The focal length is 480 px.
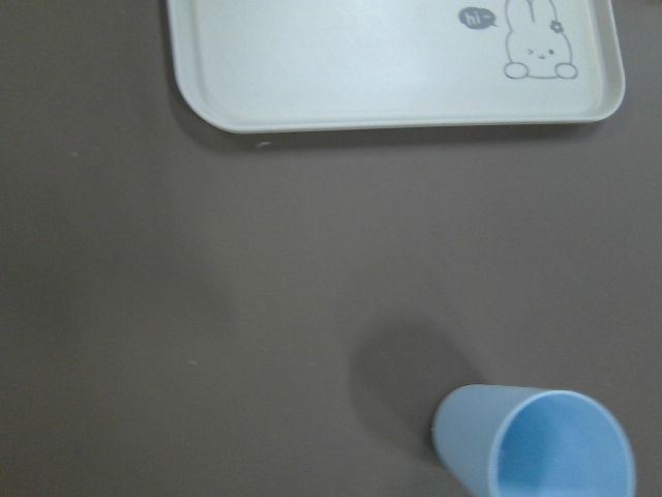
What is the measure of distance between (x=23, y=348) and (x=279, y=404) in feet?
0.455

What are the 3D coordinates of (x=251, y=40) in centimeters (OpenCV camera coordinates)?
(-4.9, -12.8, 29.4)

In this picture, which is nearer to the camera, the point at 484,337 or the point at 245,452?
the point at 245,452

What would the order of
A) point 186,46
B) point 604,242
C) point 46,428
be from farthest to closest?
point 604,242, point 186,46, point 46,428

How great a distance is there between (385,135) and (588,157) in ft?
0.500

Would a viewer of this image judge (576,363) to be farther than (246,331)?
Yes

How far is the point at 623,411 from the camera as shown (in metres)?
0.327

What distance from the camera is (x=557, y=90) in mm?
340

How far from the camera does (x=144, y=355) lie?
0.263m

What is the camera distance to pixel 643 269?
34.4 centimetres

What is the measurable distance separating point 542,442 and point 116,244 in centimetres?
26.5

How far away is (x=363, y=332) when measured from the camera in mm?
292

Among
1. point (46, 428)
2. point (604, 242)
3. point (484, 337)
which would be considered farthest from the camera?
point (604, 242)

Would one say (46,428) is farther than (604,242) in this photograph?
No

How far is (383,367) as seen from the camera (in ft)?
0.959

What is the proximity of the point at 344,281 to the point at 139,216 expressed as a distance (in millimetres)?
124

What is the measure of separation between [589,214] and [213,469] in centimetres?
29.5

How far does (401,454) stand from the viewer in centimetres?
28.9

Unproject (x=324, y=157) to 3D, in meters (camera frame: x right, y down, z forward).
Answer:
(-0.004, -0.058, 0.298)

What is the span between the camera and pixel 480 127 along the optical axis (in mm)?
326

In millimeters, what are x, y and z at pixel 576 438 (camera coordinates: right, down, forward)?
(128, 98, 251)

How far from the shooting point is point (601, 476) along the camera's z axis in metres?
0.238

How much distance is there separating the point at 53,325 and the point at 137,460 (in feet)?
0.277
